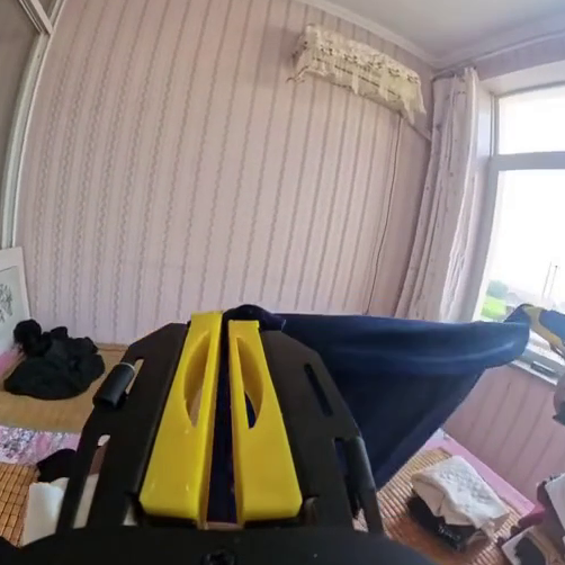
> Which would the camera see as farther away: the surface at [138, 238] or the surface at [368, 138]?
the surface at [368, 138]
> Which would the camera see as farther away: the surface at [42, 135] or the surface at [364, 133]?
the surface at [364, 133]
> Which would the camera see as farther away: the surface at [502, 191] or the surface at [44, 57]?
the surface at [502, 191]
> Length of the straight line joining the surface at [44, 57] and the surface at [364, 133]?
240 centimeters
